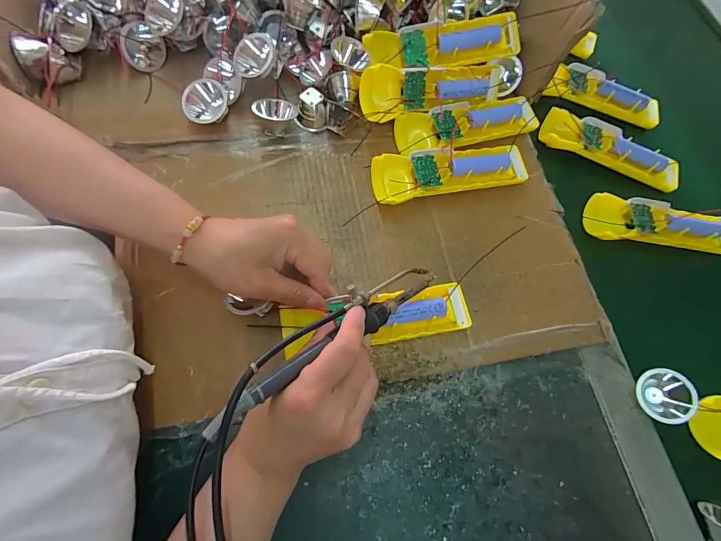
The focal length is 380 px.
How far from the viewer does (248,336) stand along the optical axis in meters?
0.321

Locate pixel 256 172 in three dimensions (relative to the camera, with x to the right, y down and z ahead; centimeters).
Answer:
(-10.5, -9.9, 38.0)

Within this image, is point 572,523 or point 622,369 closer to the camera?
point 572,523

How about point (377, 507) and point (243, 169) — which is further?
point (243, 169)

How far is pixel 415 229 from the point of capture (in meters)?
0.374

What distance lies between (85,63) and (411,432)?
46.1 centimetres

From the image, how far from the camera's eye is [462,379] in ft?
1.066

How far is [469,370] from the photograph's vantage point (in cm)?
32.6

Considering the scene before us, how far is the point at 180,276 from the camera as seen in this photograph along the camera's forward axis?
1.085 ft

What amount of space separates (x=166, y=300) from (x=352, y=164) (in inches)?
8.74

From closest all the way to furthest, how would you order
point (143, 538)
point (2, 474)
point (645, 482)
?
point (2, 474)
point (143, 538)
point (645, 482)

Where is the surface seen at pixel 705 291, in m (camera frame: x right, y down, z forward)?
(0.364, 0.022, 0.399)

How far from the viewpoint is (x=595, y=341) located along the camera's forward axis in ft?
1.094

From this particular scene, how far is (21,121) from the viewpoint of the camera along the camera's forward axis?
0.242 m

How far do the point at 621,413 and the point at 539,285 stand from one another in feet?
0.403

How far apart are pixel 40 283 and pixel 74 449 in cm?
8.7

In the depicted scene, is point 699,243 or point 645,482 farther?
point 699,243

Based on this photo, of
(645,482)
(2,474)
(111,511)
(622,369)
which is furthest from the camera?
(622,369)

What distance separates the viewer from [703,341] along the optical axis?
1.306 ft

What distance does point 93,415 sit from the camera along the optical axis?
0.202 metres

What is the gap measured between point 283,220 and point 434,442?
0.214 meters

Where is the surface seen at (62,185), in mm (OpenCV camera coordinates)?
(-196, -56, 248)

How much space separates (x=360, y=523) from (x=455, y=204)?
29.4 cm
